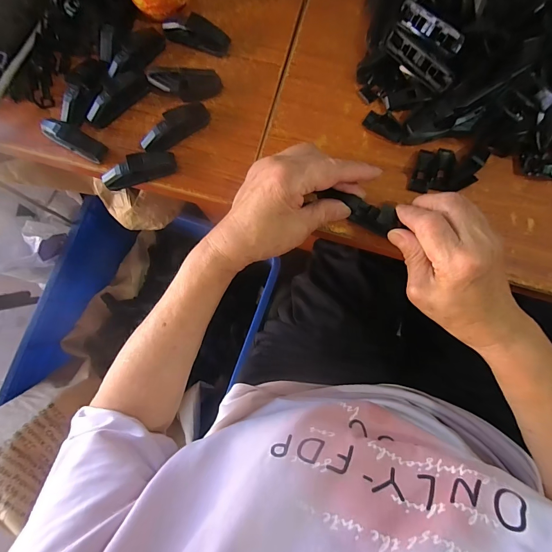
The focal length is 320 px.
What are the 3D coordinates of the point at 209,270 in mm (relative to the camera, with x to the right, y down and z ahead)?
(-58, -5, 284)

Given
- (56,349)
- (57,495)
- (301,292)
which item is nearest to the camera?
(57,495)

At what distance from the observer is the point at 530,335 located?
0.856ft

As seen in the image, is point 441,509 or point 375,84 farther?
point 375,84

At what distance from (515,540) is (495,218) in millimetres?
260

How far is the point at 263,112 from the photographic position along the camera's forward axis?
0.337 m

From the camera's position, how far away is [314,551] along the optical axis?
0.190 meters

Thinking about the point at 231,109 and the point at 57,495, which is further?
the point at 231,109

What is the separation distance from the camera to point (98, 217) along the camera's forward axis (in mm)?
690

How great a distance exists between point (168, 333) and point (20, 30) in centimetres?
35.5

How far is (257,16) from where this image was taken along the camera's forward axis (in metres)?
0.354

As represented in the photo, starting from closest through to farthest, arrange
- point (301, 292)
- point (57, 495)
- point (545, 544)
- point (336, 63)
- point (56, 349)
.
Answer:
point (545, 544), point (57, 495), point (336, 63), point (301, 292), point (56, 349)

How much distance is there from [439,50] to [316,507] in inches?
15.66

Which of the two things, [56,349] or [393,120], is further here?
[56,349]

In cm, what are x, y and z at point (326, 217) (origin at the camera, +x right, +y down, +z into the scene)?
(4.7, -5.4, 30.0)

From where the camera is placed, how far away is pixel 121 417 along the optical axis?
28.9cm

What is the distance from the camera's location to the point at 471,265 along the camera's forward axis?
0.230m

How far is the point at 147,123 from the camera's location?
345 mm

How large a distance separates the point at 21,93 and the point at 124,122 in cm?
12.0

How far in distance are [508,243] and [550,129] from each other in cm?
10.8

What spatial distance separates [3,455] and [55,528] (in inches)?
19.06

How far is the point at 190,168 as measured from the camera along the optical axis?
33.3 cm

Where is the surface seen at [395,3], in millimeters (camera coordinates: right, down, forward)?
(119, -271, 323)
